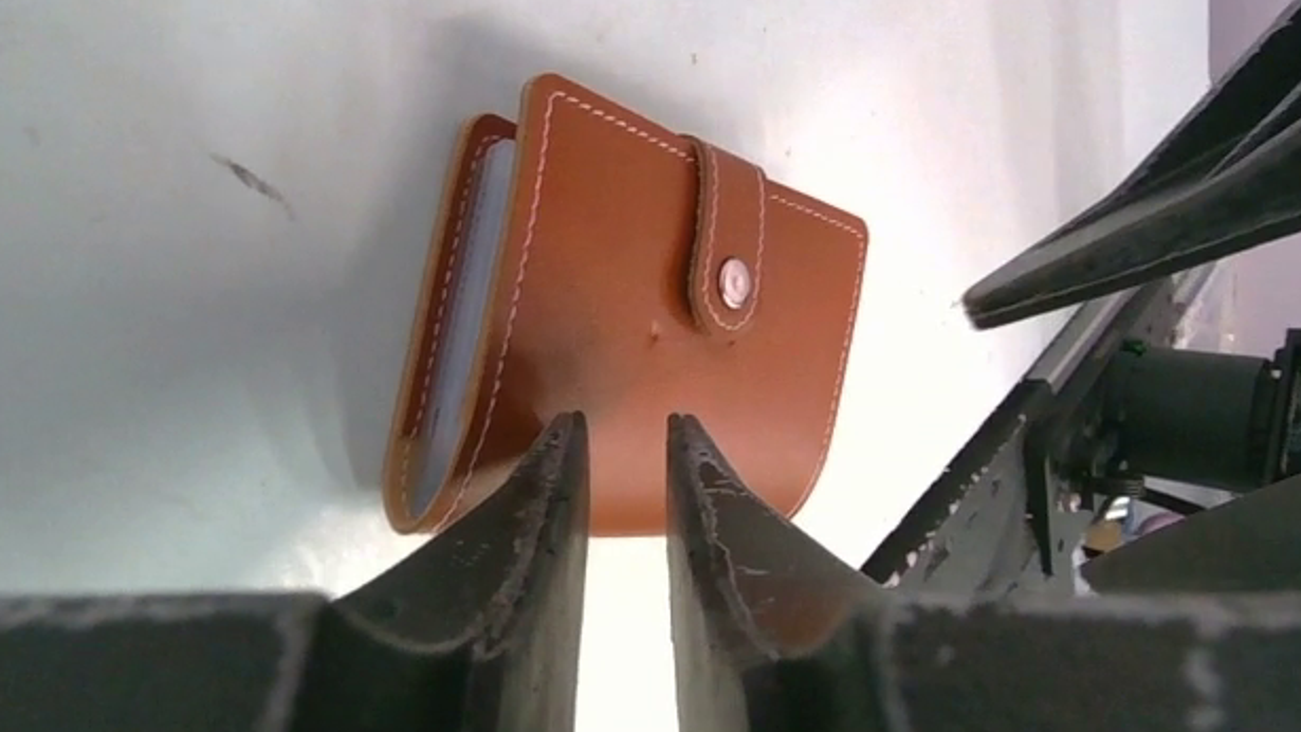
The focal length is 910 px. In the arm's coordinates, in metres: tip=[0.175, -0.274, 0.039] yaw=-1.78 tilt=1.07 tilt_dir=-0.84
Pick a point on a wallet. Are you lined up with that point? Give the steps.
Wallet: at (639, 295)
Going straight down, the gripper lands at: (498, 409)
Offset right in the image ≈ 0.013 m
Offset up in the image ≈ 0.021 m
Image right, in the arm's axes = (cos(yaw), sin(yaw)) = (cos(-1.78), sin(-1.78)) = (-0.208, -0.978)
Image up, in the arm's axes = (-sin(yaw), cos(yaw)) = (0.978, -0.208)
Move = offset right · image right + offset up · image up = 0.013 · (-0.208, -0.978) + 0.021 · (0.978, -0.208) = (0.018, -0.017) m
Goal = tip + move = (0.175, -0.274) + (0.018, -0.017) = (0.193, -0.291) m
Distance to move = √(0.018² + (-0.017)²) = 0.025 m
Lined up (within 0.02 m)? 0.025 ≥ 0.02, so no
